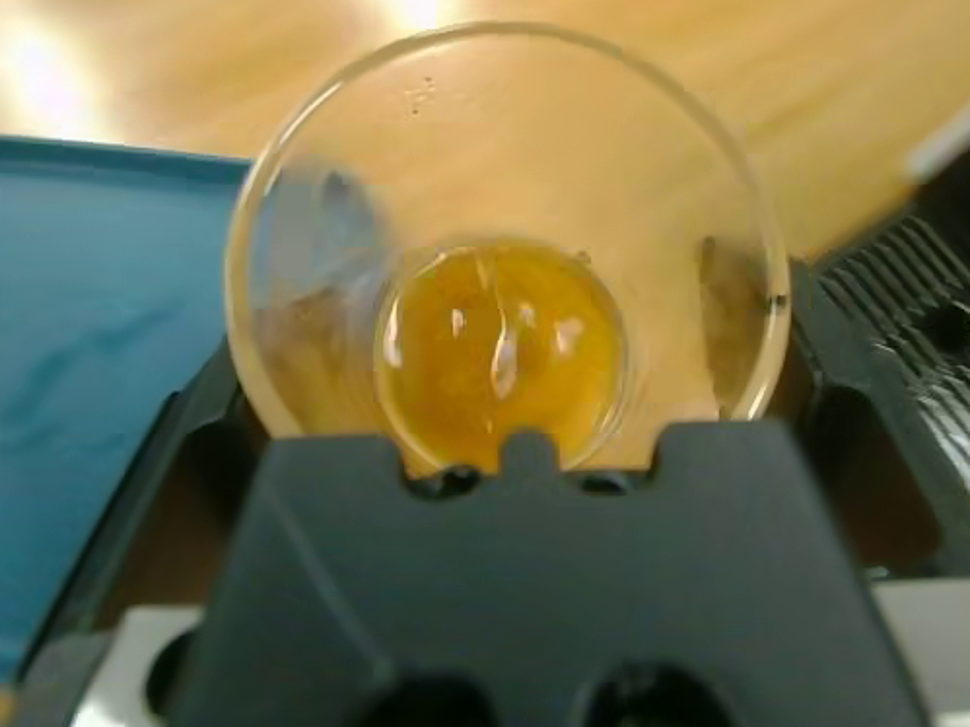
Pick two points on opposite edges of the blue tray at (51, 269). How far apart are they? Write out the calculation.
Actual size ≈ 17.2 cm
Edges: (9, 678), (61, 144)
Apparent size = √((61 − 9)² + (678 − 144)²) = 537 px
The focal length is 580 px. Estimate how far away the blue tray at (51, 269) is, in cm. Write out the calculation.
Depth = focal length × actual size / apparent size = 580 × 17.2 / 537 = 18.6 cm
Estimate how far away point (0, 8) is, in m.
0.228
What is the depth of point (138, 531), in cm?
6.9
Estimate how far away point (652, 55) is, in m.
0.240
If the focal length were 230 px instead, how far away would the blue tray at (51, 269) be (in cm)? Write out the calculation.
Depth = focal length × actual size / apparent size = 230 × 17.2 / 537 = 7.4 cm
